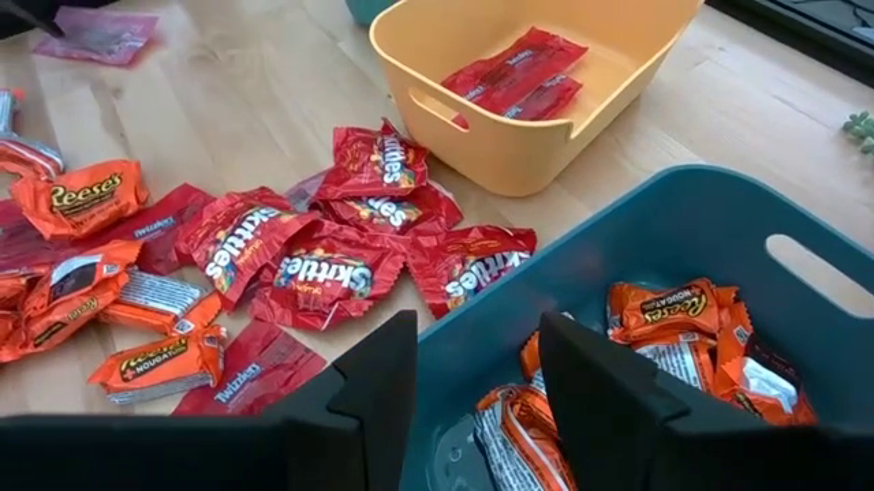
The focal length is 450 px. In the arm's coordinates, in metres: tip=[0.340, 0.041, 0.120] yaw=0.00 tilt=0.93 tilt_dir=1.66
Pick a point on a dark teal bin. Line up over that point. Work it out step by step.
Dark teal bin: pixel (684, 231)
Going straight down, the gripper lands at: (489, 417)
Gap right in the picture ≈ 0.103 m
Gap up in the picture ≈ 0.084 m
Picture right, in the arm's axes = (cos(yaw), sin(yaw)) = (cos(0.00), sin(0.00)) = (1.000, 0.000)
Picture up, in the arm's axes = (-sin(yaw), cos(yaw)) = (0.000, 1.000)
Move = gap right · picture right + gap up · picture up = 0.103 · (1.000, 0.000) + 0.084 · (0.000, 1.000) = (0.103, 0.084) m
Goal = tip + move = (0.340, 0.041) + (0.103, 0.084) = (0.443, 0.125) m
Length of the move = √(0.103² + 0.084²) = 0.133 m
Lined up before moving (within 0.02 m)? 0.133 ≥ 0.02, so no
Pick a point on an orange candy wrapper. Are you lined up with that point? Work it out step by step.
Orange candy wrapper: pixel (74, 205)
Going straight down, the gripper lands at: (489, 417)
Gap right in the picture ≈ -0.261 m
Gap up in the picture ≈ 0.132 m
Picture right, in the arm's axes = (cos(yaw), sin(yaw)) = (cos(0.00), sin(0.00)) = (1.000, 0.000)
Picture up, in the arm's axes = (-sin(yaw), cos(yaw)) = (0.000, 1.000)
Move = gap right · picture right + gap up · picture up = -0.261 · (1.000, 0.000) + 0.132 · (0.000, 1.000) = (-0.261, 0.132) m
Goal = tip + move = (0.340, 0.041) + (-0.261, 0.132) = (0.079, 0.173) m
Length of the move = √((-0.261)² + 0.132²) = 0.292 m
Lined up (within 0.02 m)? 0.292 ≥ 0.02, so no
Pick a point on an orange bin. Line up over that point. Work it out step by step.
Orange bin: pixel (432, 34)
Going straight down, the gripper lands at: (489, 417)
Gap right in the picture ≈ -0.026 m
Gap up in the picture ≈ 0.250 m
Picture right, in the arm's axes = (cos(yaw), sin(yaw)) = (cos(0.00), sin(0.00)) = (1.000, 0.000)
Picture up, in the arm's axes = (-sin(yaw), cos(yaw)) = (0.000, 1.000)
Move = gap right · picture right + gap up · picture up = -0.026 · (1.000, 0.000) + 0.250 · (0.000, 1.000) = (-0.026, 0.250) m
Goal = tip + move = (0.340, 0.041) + (-0.026, 0.250) = (0.314, 0.291) m
Length of the move = √((-0.026)² + 0.250²) = 0.251 m
Lined up before moving (within 0.02 m)? 0.251 ≥ 0.02, so no
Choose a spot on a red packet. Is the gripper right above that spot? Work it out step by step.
Red packet: pixel (271, 363)
Going straight down, the gripper lands at: (489, 417)
Gap right in the picture ≈ -0.116 m
Gap up in the picture ≈ 0.031 m
Picture right, in the arm's axes = (cos(yaw), sin(yaw)) = (cos(0.00), sin(0.00)) = (1.000, 0.000)
Picture up, in the arm's axes = (-sin(yaw), cos(yaw)) = (0.000, 1.000)
Move = gap right · picture right + gap up · picture up = -0.116 · (1.000, 0.000) + 0.031 · (0.000, 1.000) = (-0.116, 0.031) m
Goal = tip + move = (0.340, 0.041) + (-0.116, 0.031) = (0.224, 0.072) m
Length of the move = √((-0.116)² + 0.031²) = 0.120 m
Lined up (within 0.02 m)? 0.120 ≥ 0.02, so no
